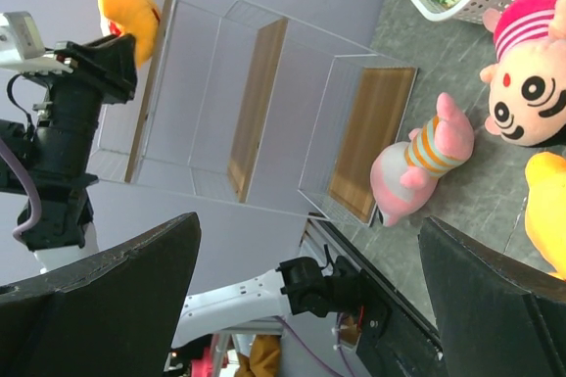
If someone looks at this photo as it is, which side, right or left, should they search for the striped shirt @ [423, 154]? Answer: Right.
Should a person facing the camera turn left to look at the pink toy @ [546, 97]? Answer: Yes.
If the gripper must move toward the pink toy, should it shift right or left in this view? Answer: Right.
